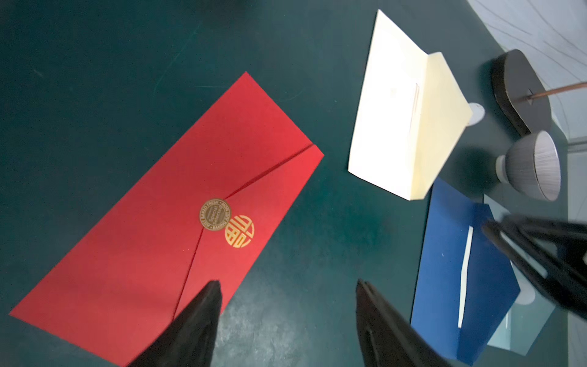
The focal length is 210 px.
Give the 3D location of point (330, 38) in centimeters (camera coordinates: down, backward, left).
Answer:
(-15.2, -24.1, -4.7)

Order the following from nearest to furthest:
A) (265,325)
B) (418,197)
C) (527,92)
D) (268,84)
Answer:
1. (265,325)
2. (268,84)
3. (418,197)
4. (527,92)

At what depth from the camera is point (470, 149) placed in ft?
1.153

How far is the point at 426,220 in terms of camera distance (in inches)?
11.29

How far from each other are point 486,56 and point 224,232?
1.883 feet

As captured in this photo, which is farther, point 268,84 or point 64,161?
point 268,84

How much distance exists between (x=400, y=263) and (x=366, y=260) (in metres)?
0.058

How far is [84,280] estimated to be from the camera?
0.134 metres

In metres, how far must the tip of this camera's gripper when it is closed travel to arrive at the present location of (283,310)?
0.114

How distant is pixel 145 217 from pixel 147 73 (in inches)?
4.08

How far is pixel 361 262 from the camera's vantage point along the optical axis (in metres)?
0.232

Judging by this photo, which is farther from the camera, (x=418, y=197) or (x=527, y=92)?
(x=527, y=92)

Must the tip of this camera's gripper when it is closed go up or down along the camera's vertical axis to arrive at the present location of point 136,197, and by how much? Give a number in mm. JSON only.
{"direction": "up", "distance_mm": 37}

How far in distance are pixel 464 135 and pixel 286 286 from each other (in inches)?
14.66

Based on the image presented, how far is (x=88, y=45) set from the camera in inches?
5.73

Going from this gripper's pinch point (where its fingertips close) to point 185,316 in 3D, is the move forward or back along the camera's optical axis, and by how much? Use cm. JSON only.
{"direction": "back", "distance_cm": 2.3}

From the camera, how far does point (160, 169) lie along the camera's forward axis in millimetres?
157

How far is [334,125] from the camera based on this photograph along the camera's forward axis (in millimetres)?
232

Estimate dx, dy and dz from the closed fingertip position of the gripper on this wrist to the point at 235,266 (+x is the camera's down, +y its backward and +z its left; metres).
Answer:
(0.021, -0.079, 0.046)

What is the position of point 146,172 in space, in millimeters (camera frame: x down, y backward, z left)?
(-4, -154, 108)

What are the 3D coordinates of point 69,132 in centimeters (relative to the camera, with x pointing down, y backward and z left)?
(-2.8, -13.7, 14.8)

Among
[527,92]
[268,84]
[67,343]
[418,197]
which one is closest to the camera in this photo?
[67,343]

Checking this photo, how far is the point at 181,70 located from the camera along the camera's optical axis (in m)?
0.170

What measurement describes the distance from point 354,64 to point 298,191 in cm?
16.7

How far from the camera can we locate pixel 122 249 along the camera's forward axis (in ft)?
0.471

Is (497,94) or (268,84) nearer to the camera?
(268,84)

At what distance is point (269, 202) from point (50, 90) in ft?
0.552
